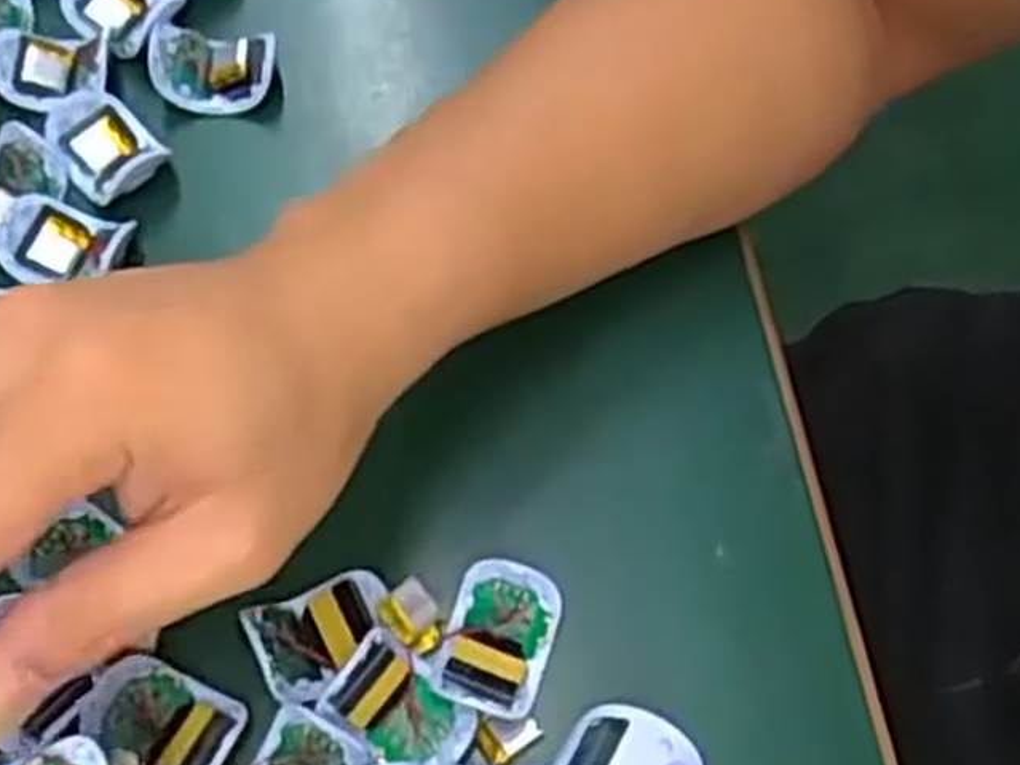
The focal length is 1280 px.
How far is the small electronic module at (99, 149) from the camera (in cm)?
44.0
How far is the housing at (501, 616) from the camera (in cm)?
36.7
